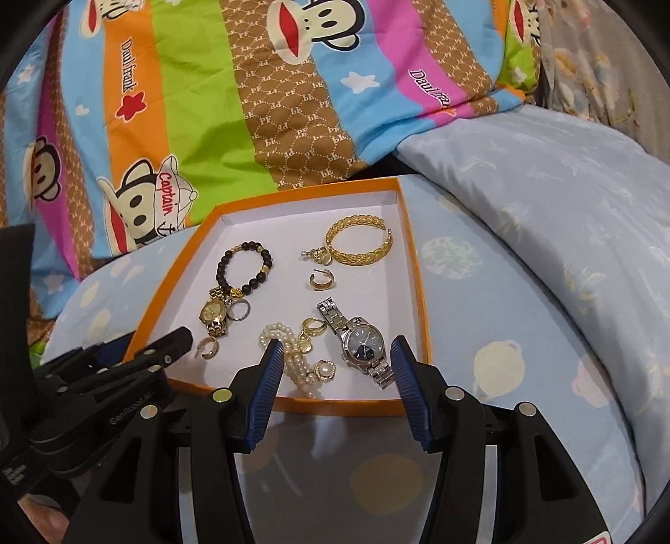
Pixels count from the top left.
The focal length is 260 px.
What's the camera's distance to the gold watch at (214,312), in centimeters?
18.2 cm or so.
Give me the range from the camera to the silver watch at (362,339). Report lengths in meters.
The silver watch at (362,339) sits about 0.143 m away.
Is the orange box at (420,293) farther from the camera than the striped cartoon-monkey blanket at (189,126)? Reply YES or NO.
NO.
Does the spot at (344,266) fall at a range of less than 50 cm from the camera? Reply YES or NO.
YES.
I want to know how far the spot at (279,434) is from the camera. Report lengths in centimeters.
12.2 cm.
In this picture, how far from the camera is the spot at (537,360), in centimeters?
Around 11.8 cm.
